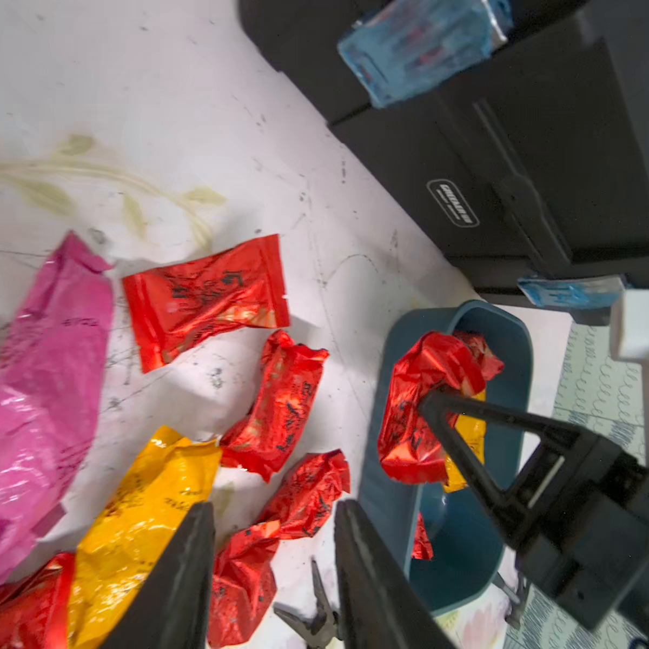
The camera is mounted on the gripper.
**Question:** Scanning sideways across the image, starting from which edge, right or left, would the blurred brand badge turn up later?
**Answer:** Left.

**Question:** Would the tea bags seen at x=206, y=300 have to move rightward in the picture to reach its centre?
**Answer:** Yes.

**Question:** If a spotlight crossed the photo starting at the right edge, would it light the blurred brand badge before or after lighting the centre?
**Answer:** Before.

